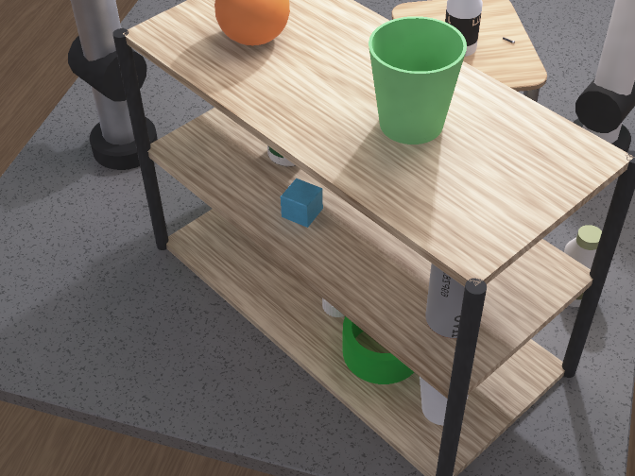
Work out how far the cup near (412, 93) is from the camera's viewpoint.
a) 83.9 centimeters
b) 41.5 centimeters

a

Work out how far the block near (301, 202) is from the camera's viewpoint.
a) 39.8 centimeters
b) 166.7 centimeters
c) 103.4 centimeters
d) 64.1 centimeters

c

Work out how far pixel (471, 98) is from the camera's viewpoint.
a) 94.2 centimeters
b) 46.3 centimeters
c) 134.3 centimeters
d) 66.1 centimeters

a

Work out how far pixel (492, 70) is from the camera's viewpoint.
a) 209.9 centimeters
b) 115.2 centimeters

b

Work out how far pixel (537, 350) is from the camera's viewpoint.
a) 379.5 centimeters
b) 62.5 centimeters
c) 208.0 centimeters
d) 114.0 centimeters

d

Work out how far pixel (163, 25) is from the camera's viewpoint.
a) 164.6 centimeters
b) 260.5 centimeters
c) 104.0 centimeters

c

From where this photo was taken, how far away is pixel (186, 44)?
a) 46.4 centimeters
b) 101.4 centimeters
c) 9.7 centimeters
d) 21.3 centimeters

b

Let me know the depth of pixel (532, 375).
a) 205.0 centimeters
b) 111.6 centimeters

b

